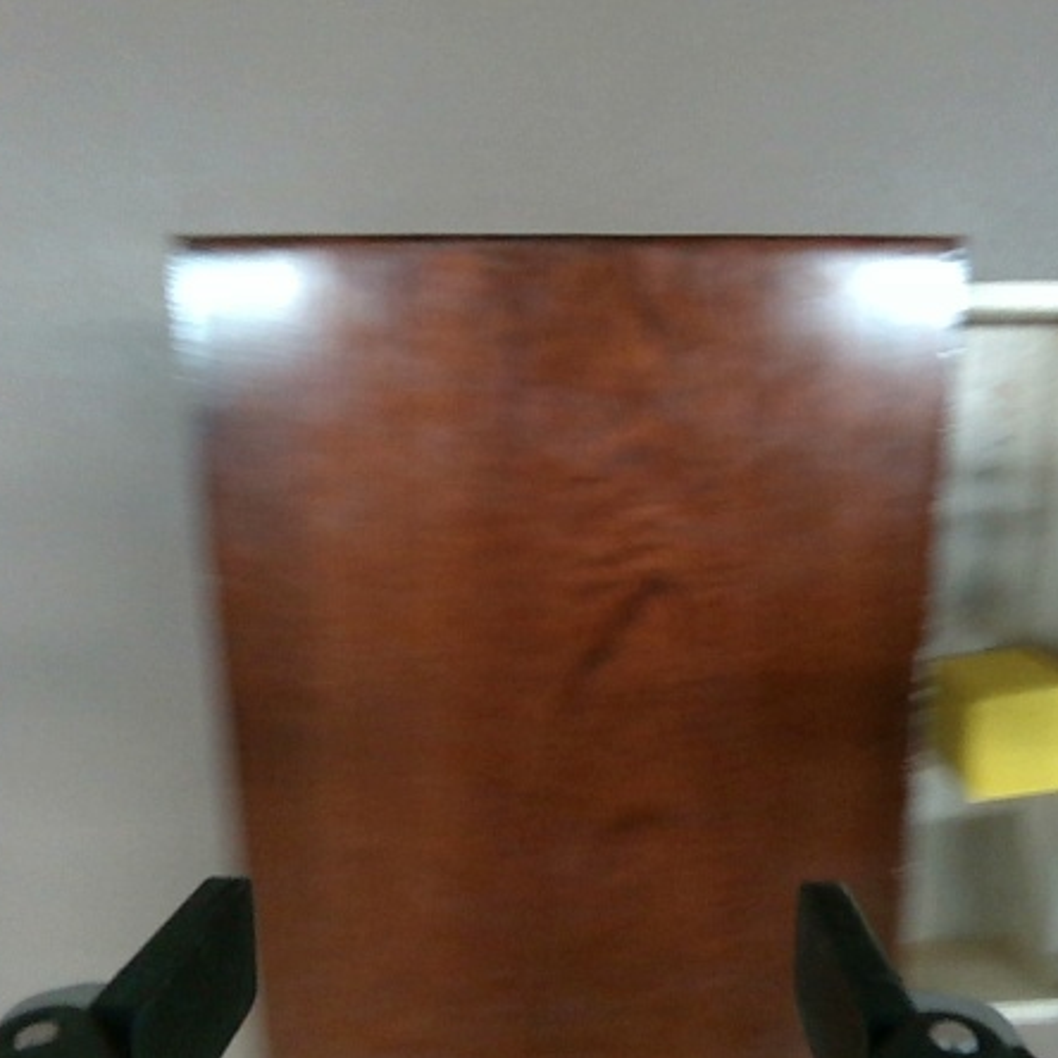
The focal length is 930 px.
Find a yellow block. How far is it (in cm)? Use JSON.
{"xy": [1011, 706], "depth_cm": 37.5}
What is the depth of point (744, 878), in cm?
35.2
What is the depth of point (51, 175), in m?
0.483
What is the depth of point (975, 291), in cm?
36.5
